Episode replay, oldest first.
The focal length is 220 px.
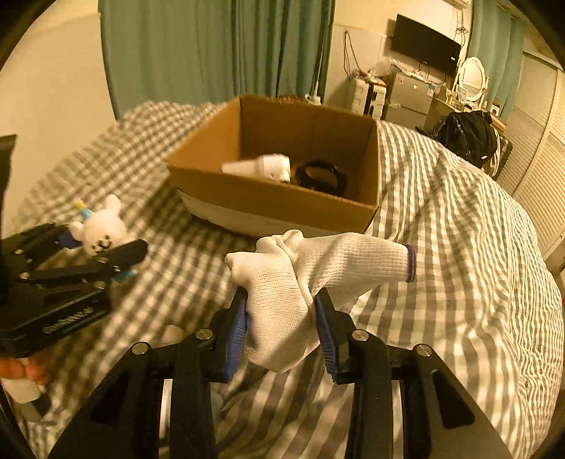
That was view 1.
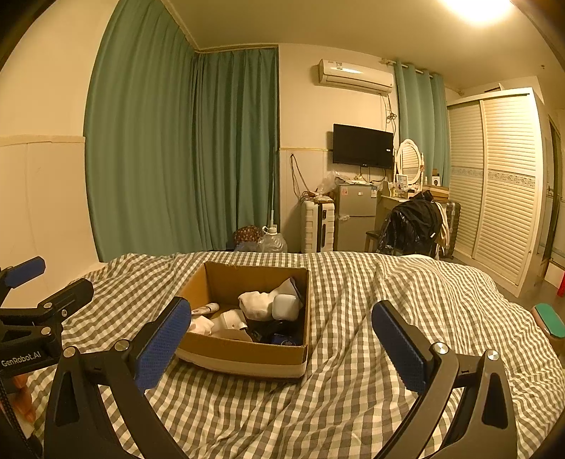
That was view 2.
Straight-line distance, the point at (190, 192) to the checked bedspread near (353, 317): 2178 millimetres.
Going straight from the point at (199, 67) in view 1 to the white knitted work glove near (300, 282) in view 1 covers 1658 millimetres.
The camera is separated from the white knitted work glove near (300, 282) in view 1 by 110 millimetres.
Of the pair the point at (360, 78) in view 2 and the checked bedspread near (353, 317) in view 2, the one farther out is the point at (360, 78) in view 2.
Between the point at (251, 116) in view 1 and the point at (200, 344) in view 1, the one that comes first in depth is the point at (200, 344) in view 1.
